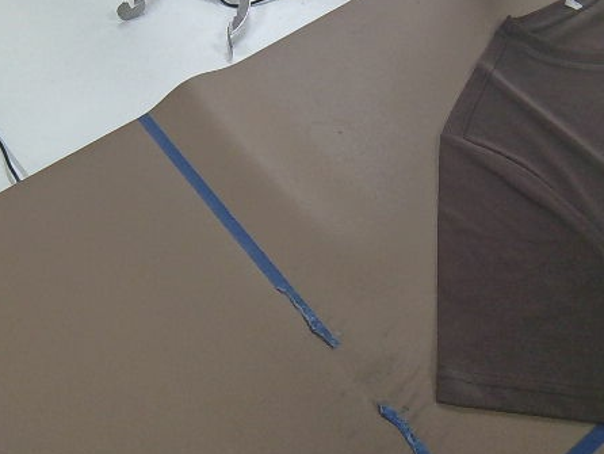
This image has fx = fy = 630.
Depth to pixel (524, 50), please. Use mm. 562
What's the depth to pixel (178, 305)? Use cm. 44.1
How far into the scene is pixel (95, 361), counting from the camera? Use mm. 422
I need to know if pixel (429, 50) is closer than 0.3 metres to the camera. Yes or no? No.
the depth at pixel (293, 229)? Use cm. 47.2
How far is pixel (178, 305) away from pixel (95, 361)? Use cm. 6.6
